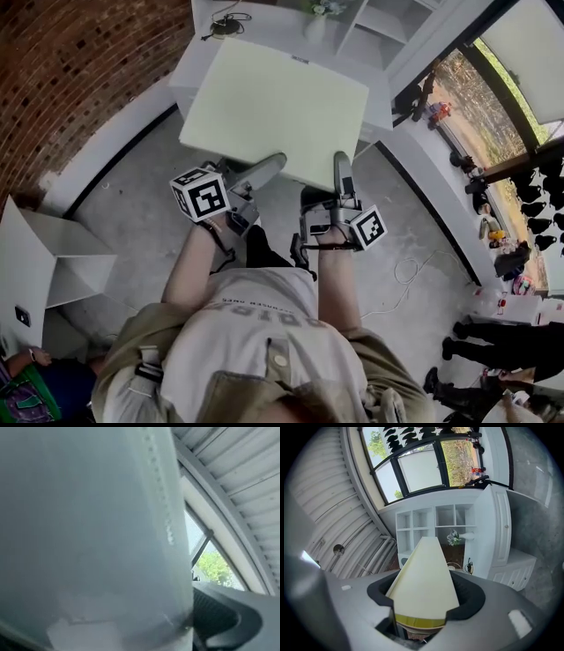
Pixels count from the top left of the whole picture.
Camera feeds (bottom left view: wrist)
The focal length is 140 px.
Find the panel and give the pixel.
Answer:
(26, 459)

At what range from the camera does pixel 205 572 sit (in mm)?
2179

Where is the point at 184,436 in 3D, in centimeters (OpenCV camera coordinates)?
(61.5, -126.9, 145.2)

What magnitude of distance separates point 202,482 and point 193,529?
2.216 feet

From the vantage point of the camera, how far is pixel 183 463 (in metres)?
1.577

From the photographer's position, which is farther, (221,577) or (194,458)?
(221,577)

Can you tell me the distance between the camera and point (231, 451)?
1241mm

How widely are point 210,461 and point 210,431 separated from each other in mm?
379

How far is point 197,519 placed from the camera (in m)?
1.998

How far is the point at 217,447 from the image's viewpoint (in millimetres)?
1319

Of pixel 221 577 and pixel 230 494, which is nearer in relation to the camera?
pixel 230 494

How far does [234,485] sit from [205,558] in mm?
1158

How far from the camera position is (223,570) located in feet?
7.480

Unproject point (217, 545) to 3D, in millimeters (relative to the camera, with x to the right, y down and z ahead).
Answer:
(1234, 131, 2127)

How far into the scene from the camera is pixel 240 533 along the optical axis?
5.917 ft

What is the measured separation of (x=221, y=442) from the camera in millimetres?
1237

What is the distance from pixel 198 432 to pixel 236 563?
203.6 cm
